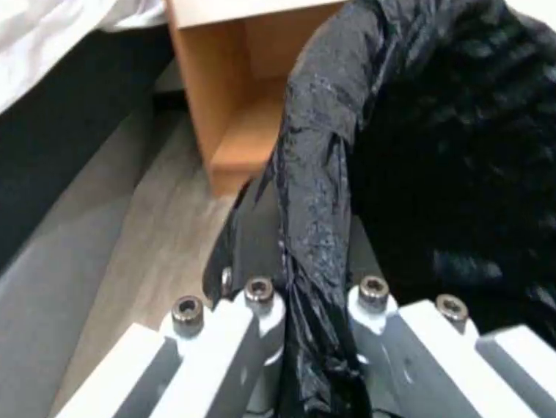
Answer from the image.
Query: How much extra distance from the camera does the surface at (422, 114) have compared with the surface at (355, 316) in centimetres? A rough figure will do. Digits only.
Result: 8
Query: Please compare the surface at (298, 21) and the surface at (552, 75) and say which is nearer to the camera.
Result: surface at (552, 75)
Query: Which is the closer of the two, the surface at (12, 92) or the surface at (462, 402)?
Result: surface at (462, 402)
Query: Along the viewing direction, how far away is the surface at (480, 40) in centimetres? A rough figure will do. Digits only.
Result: 16
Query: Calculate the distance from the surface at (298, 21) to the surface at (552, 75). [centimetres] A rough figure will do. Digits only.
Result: 75
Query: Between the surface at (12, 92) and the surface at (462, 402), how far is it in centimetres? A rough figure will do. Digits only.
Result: 46
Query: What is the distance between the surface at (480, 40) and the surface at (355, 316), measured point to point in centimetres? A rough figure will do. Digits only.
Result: 12
